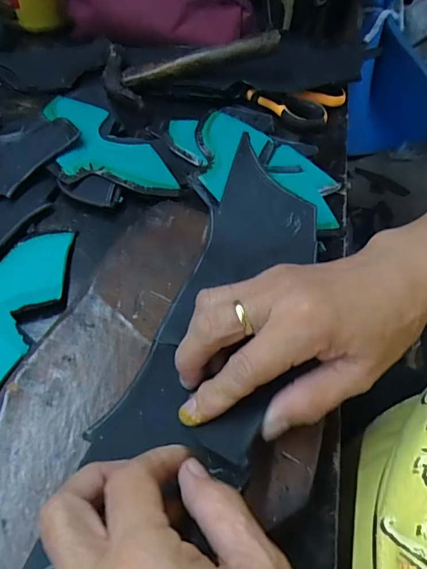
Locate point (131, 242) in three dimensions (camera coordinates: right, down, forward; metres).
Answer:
(-0.061, -0.031, 0.337)

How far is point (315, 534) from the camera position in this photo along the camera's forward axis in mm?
243

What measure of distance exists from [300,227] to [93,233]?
0.538ft

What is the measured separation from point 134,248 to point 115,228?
0.162 ft

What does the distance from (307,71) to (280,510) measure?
0.43m

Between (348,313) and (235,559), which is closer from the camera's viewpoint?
(235,559)

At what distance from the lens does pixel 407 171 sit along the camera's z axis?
1.69 metres

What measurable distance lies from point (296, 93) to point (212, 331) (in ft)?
1.21

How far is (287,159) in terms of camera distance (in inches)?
16.41

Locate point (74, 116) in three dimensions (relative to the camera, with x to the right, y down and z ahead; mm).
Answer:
(-130, -157, 424)

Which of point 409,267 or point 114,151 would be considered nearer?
point 409,267

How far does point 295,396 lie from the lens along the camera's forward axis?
0.764 feet

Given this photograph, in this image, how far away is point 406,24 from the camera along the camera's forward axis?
4.997 feet

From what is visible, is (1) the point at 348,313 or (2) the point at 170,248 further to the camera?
(2) the point at 170,248

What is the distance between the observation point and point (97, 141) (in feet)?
1.34

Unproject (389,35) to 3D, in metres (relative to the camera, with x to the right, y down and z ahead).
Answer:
(0.574, -0.813, 1.478)

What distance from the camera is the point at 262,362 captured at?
227mm

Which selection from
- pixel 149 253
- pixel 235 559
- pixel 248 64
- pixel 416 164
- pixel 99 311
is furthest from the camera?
pixel 416 164

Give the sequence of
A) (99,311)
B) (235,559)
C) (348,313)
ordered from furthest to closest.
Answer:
(99,311) > (348,313) > (235,559)

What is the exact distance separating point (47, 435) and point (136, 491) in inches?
3.64

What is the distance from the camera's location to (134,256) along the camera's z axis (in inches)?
12.97

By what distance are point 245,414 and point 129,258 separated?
148mm

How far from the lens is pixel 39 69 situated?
49.4cm
